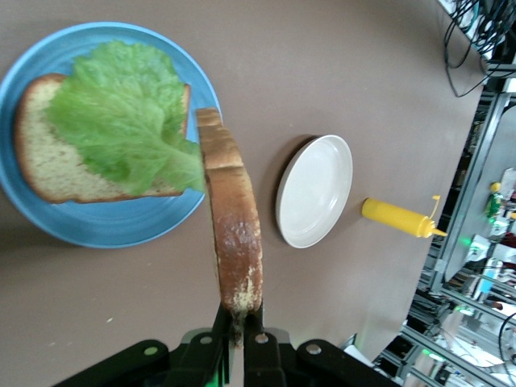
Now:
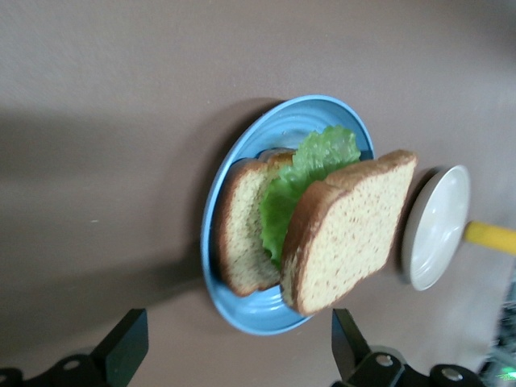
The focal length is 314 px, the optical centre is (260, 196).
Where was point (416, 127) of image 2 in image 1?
[288, 89]
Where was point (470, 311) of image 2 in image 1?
[374, 286]
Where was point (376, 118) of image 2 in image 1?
[234, 69]
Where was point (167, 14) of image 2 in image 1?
out of view
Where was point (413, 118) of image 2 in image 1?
[283, 80]
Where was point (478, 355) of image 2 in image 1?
[389, 331]
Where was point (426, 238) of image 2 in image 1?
[308, 201]
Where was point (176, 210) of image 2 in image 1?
out of view
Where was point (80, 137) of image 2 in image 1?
out of view
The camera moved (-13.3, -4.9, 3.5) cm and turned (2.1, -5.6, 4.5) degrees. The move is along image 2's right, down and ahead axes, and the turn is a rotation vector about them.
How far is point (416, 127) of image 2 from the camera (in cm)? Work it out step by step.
Match in image 1: (288, 89)
Lens distortion: small
With the camera's turn undone = (288, 89) rotated by (-2.1, 5.6, -4.5) degrees = (311, 97)
Parallax in x = 311 - 416 = -105 px
Pixels from centre = 311 - 260 = 51 px
Depth = (focal length * move right - pixels from centre * move ahead) / parallax = (314 * (-13.3) - 51 * 3.5) / (-105) = (-4176.2 - 178.5) / (-105) = -4354.7 / (-105) = 41.5 cm
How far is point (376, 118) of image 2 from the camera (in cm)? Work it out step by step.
Match in image 1: (234, 69)
Lens distortion: small
With the camera's turn undone = (234, 69) rotated by (-2.1, 5.6, -4.5) degrees = (256, 84)
Parallax in x = 256 - 376 = -120 px
Pixels from centre = 256 - 260 = -4 px
Depth = (focal length * move right - pixels from centre * move ahead) / parallax = (314 * (-13.3) - (-4) * 3.5) / (-120) = (-4176.2 - (-14)) / (-120) = -4162.2 / (-120) = 34.7 cm
